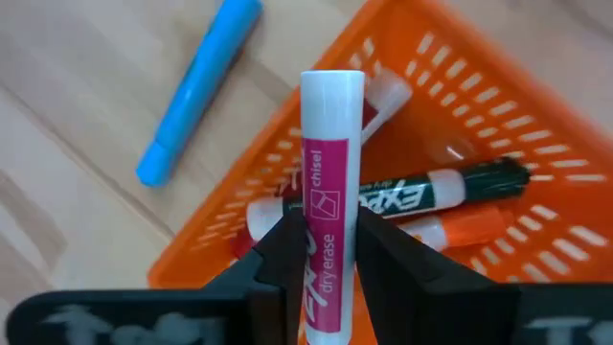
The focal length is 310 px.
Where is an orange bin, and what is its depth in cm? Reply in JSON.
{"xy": [480, 106], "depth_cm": 11.8}
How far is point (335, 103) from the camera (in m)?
0.083
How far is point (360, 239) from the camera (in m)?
0.093
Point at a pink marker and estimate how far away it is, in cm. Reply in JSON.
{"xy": [330, 87], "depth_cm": 8.2}
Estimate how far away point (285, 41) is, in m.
0.169
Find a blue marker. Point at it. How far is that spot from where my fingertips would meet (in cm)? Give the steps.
Where the fingertips would meet: pixel (335, 223), depth ≈ 10.9 cm
Blue marker: pixel (170, 140), depth ≈ 17.5 cm
Ahead = object depth - fingertip depth = 17.5 - 10.9 = 6.6 cm
Right of the fingertips ≈ -8.6 cm
Down from the fingertips ≈ -3.5 cm
Distance = sqrt(ahead^2 + right^2 + down^2) = sqrt(6.6^2 + (-8.6)^2 + (-3.5)^2) = 11.4 cm
